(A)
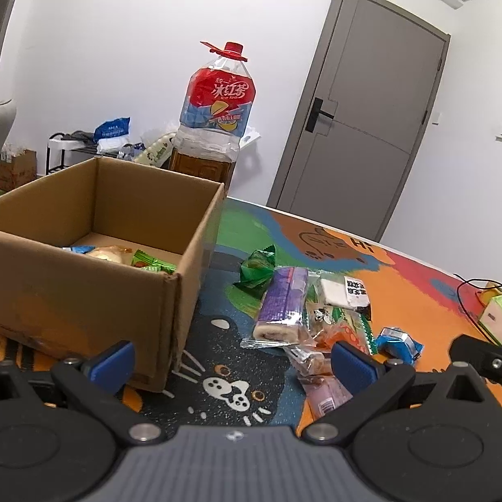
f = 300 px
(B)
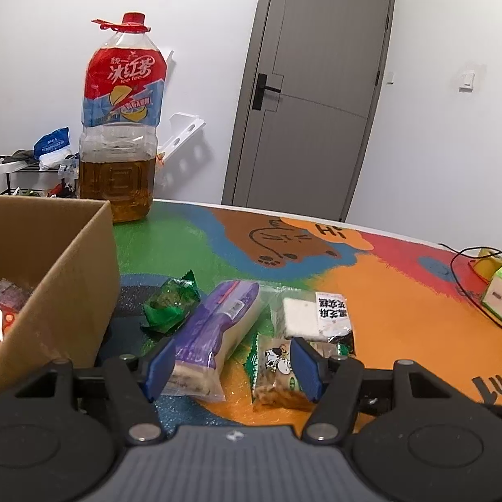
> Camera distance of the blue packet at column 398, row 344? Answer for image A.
Approximately 27.9cm.
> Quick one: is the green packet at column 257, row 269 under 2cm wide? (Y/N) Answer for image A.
N.
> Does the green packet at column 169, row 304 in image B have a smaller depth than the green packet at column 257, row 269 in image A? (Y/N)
Y.
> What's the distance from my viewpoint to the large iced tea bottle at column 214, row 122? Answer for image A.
Approximately 43.2cm.
